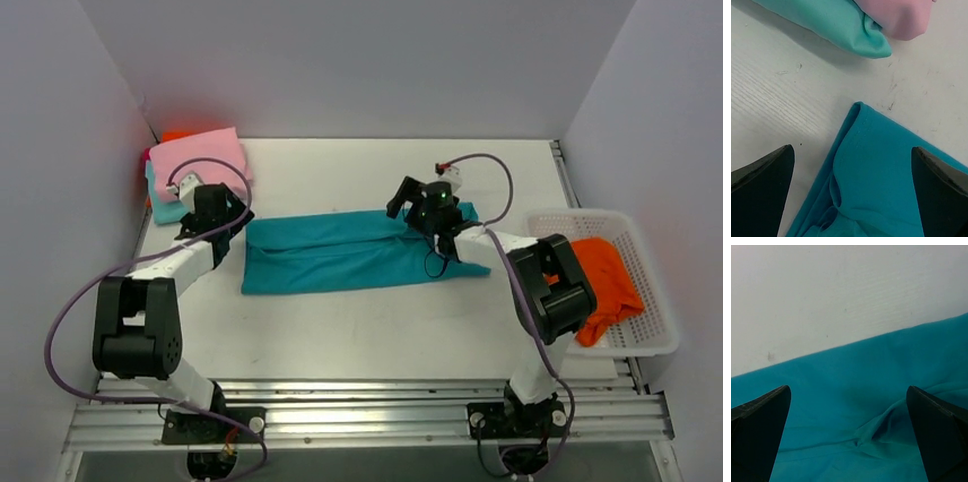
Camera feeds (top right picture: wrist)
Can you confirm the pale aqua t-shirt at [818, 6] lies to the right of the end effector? no
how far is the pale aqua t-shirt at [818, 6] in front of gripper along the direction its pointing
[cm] about 8.8 cm
